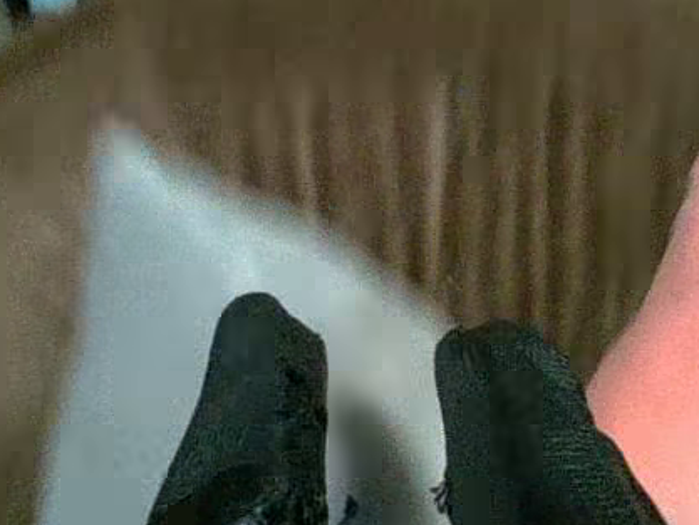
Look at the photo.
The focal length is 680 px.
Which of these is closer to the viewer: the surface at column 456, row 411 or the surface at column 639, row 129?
The surface at column 456, row 411 sits closer.

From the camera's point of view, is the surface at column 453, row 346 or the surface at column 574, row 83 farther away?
The surface at column 574, row 83, by depth.

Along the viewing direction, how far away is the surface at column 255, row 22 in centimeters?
Maybe 50.6cm.

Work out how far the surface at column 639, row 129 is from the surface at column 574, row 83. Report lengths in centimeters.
That's roughly 5.6cm.

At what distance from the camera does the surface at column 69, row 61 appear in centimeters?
48.6cm or so.

